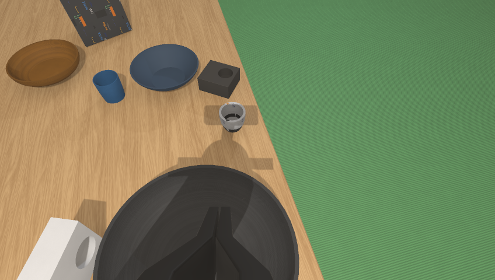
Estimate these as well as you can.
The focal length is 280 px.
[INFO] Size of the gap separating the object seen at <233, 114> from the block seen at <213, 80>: 5 cm
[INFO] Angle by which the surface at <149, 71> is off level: 41°
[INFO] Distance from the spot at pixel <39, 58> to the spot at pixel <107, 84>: 19 cm
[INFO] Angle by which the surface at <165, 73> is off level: 0°
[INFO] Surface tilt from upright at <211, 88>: 0°
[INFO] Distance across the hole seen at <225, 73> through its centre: 3 cm
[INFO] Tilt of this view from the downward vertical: 35°
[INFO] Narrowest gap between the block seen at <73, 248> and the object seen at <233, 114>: 25 cm
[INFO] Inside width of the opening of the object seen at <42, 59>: 13 cm
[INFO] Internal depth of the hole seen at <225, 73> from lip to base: 2 cm
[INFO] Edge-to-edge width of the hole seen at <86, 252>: 4 cm
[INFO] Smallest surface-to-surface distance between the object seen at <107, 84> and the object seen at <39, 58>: 8 cm
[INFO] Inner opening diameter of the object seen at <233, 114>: 4 cm
